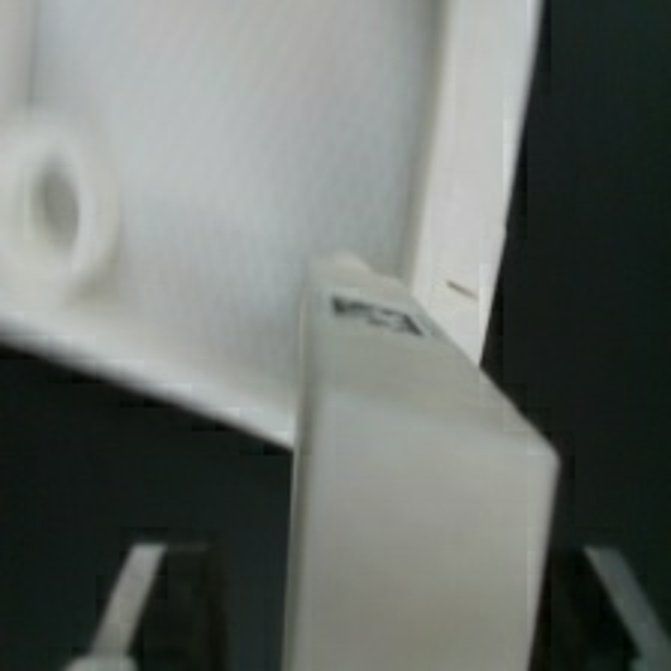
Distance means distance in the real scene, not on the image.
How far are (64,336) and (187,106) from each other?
2.51 inches

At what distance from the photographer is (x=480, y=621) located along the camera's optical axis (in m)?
0.071

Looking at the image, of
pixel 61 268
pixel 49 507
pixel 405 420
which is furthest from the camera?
pixel 49 507

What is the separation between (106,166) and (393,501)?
0.148 metres

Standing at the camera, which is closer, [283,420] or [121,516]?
[283,420]

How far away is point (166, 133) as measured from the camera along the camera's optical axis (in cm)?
17.5

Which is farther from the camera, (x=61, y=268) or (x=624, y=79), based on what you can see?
(x=624, y=79)

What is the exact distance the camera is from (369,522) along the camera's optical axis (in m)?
0.067

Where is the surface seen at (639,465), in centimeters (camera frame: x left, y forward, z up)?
(-13.2, 20.9, -3.4)

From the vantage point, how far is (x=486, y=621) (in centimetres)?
7.1

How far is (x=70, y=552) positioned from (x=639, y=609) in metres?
0.197

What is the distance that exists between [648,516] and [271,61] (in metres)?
0.197

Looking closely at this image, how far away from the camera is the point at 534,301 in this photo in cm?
19.6

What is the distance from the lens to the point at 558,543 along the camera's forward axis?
0.209 m

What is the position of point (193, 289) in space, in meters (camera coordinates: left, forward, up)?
(0.056, 0.181, 0.009)

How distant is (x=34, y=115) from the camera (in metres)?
0.168

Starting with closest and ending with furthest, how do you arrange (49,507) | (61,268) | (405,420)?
(405,420), (61,268), (49,507)

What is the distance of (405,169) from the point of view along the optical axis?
0.183 meters

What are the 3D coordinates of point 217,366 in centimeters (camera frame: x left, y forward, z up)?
(4.7, 17.9, -0.8)

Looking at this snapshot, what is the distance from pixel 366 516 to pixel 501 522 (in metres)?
0.020

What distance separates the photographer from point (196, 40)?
173mm

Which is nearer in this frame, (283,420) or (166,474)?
(283,420)

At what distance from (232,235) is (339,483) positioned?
126mm
